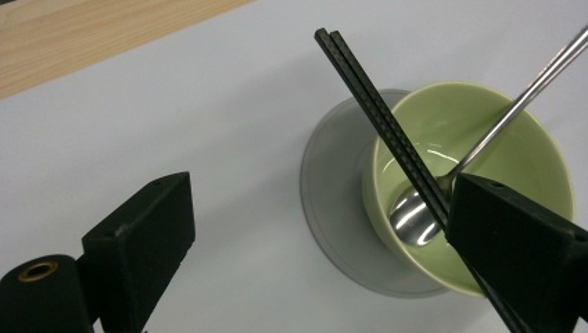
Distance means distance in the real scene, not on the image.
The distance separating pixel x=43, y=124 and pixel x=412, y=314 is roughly 290 millimeters.
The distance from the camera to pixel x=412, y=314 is 209 millimeters.
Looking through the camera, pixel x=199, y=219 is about 206 millimeters away.
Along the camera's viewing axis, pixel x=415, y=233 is 190 millimeters out.
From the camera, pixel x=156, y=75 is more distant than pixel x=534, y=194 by 39 millimeters.
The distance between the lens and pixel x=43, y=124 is 208 millimeters.
